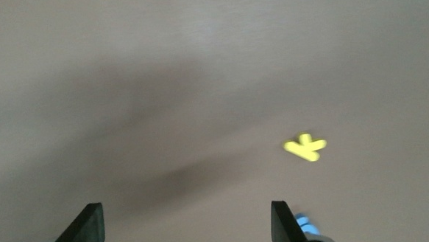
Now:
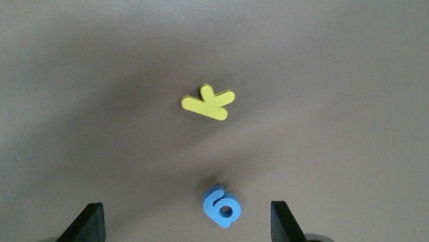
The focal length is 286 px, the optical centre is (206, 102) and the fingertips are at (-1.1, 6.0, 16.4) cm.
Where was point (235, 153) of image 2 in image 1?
[319, 188]
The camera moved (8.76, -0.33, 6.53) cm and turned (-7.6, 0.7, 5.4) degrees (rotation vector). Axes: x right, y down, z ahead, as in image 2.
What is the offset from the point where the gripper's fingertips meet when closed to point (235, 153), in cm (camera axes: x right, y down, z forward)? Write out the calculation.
In image 1: (319, 188)
Lens distortion: small
Without the rotation = (319, 188) rotated by (7.6, -0.7, -5.4) degrees = (318, 137)
Parallax in x = 318 − 235 = 83 px
Pixels from centre = 318 − 206 = 112 px
Depth = (focal length × move right − pixels from centre × move ahead) ÷ parallax = (286 × 8.76 − 112 × 6.53) ÷ 83 = (2505.36 − 731.36) ÷ 83 = 1774 ÷ 83 = 21.4 cm
Right of the camera = (x − centre x) × depth ÷ focal length = (235 − 206) × 21.4 ÷ 286 = 2.2 cm
Down from the camera = (y − centre y) × depth ÷ focal length = (153 − 102) × 21.4 ÷ 286 = 3.8 cm
Offset = (right, down, depth) − fingertips = (2.2, 3.8, 21.4) − (-1.1, 6.0, 16.4) = (3.3, -2.2, 5.0) cm
Between the fingers? no
